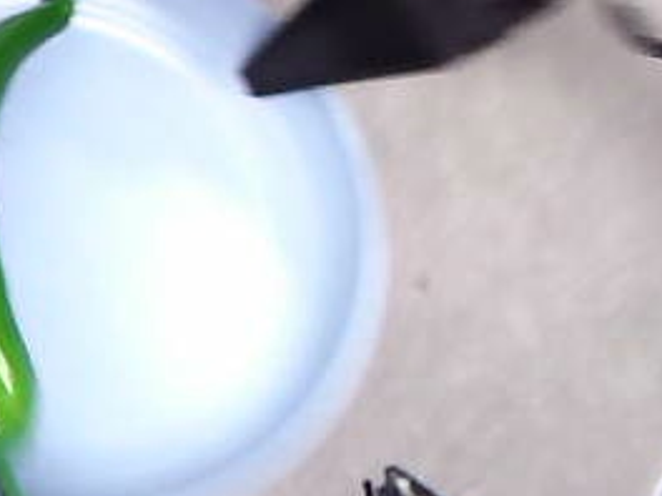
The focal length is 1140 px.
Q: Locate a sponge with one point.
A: Sponge not found
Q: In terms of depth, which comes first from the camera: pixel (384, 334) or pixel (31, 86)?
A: pixel (31, 86)
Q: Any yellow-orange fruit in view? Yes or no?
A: No
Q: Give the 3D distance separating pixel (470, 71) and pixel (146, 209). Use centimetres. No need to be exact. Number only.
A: 22
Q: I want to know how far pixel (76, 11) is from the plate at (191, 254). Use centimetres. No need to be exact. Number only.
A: 10
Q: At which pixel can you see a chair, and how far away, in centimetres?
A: Chair not visible
